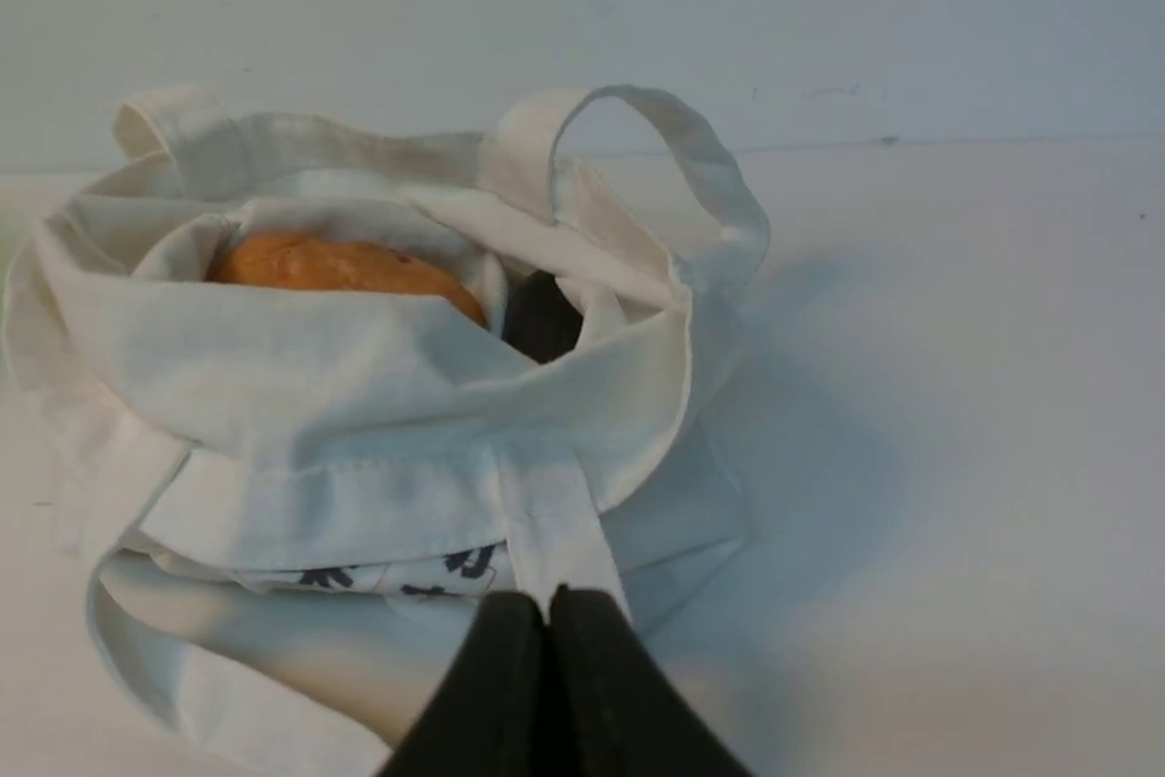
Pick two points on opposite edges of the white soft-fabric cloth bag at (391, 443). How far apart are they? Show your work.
Actual span ~ 20.2 cm
Endpoints: (54, 443), (713, 443)
Span in the image = 713 - 54 = 659 px
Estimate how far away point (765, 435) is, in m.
0.413
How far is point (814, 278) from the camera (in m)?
0.503
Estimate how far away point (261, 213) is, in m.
0.419
